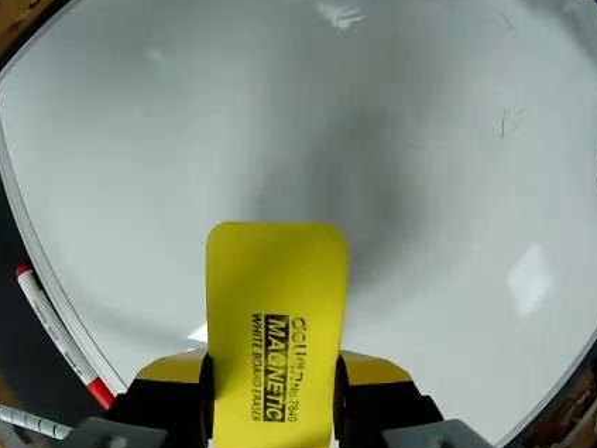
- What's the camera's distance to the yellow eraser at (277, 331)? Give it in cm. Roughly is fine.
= 10
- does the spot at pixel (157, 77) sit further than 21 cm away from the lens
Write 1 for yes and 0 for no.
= 0
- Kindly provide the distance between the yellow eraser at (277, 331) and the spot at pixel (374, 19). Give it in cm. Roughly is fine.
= 21
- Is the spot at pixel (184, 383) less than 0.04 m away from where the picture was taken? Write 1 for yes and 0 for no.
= 0
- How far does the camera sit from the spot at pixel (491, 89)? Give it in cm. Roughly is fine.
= 18
